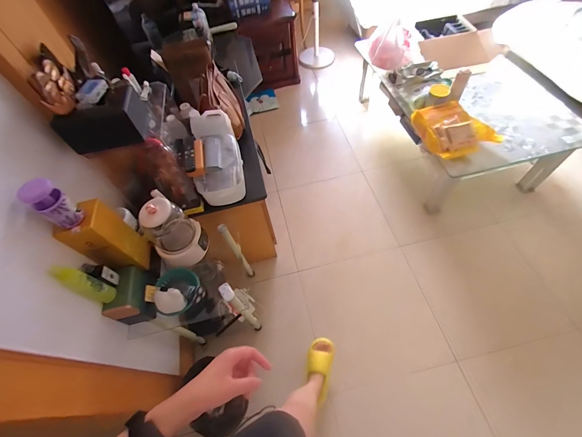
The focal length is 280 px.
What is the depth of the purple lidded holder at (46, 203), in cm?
68.4
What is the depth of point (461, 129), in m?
1.328
